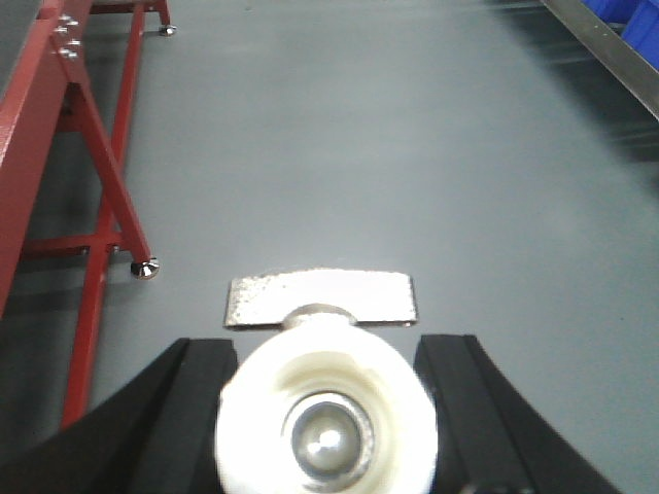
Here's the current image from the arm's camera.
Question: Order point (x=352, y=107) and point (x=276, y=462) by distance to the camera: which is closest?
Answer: Point (x=276, y=462).

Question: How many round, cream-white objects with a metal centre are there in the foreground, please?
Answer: There is one.

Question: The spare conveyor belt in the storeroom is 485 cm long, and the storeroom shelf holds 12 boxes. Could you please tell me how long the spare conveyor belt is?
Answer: 485 cm

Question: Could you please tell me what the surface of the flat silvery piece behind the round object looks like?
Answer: It has a mottled, speckled surface.

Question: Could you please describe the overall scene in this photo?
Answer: The photo looks down at a smooth grey floor, with a red metal frame standing along the left side and part of a blue object in the top right corner. In the foreground there is a round, cream-white object with a shiny metal centre, between two black parts at the bottom edge. A flat silvery piece shows just behind the round object.

